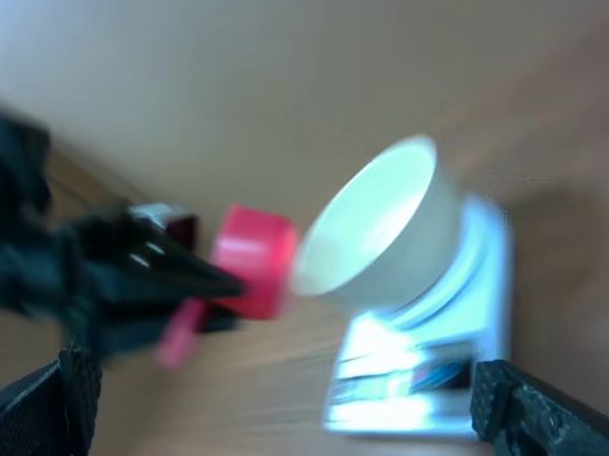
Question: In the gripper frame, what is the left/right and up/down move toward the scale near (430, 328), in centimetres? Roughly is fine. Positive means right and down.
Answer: 11, 13

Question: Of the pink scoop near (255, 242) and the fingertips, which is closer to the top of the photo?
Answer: the pink scoop near (255, 242)

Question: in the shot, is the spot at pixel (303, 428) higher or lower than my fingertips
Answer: lower

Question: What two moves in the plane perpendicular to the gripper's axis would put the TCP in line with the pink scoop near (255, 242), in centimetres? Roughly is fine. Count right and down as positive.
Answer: -2, 6

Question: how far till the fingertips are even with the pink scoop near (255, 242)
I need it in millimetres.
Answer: 185

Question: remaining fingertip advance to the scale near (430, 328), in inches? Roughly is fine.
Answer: 7

